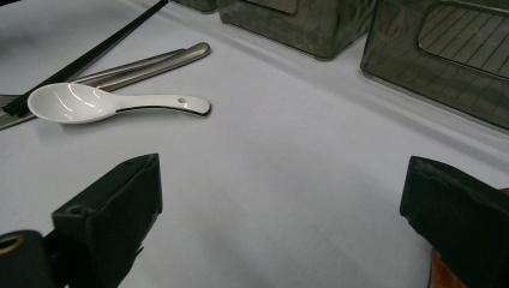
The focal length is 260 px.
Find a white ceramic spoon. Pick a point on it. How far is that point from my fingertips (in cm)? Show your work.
Where the fingertips would meet: pixel (274, 164), depth ≈ 11.2 cm
White ceramic spoon: pixel (108, 102), depth ≈ 19.7 cm
Forward = object depth - fingertip depth = 19.7 - 11.2 = 8.5 cm
Right of the fingertips ≈ -11.9 cm
Down from the fingertips ≈ -4.1 cm
Total distance = sqrt(forward^2 + right^2 + down^2) = sqrt(8.5^2 + (-11.9)^2 + (-4.1)^2) = 15.2 cm
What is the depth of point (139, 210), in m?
0.07
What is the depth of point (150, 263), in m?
0.13
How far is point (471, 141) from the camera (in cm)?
15.5
